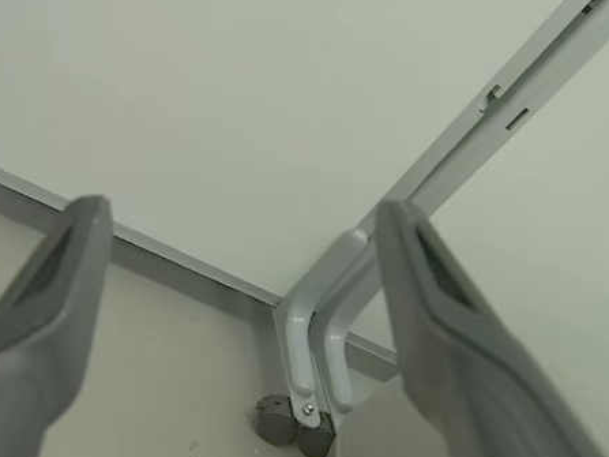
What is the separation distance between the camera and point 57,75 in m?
0.719

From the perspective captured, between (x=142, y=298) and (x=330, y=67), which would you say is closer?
(x=330, y=67)

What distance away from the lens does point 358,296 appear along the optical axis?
0.990 m

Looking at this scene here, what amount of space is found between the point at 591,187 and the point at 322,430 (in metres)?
0.493

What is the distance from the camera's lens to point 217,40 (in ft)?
2.396

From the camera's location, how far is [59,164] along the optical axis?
0.788 meters

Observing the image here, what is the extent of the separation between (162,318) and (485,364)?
33.82 inches

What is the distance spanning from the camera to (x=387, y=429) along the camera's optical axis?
0.726m

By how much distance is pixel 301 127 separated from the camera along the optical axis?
821 mm

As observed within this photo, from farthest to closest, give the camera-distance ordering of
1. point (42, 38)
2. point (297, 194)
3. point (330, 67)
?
point (297, 194)
point (330, 67)
point (42, 38)

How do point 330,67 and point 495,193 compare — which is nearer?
point 330,67

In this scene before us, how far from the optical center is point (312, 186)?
2.875ft

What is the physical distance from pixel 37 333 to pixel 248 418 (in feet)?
2.744

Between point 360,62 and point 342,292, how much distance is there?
0.354 meters

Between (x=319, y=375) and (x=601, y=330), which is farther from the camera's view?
(x=601, y=330)

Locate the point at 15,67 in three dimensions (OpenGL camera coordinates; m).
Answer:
(-0.320, 0.179, -0.703)

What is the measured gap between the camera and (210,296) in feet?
3.324

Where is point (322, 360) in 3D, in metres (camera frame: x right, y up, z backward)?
(0.025, -0.186, -0.972)

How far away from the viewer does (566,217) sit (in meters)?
0.989

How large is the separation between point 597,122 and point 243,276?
0.507 metres

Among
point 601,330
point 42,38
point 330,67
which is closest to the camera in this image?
point 42,38

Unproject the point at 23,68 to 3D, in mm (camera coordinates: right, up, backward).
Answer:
(-311, 178, -705)
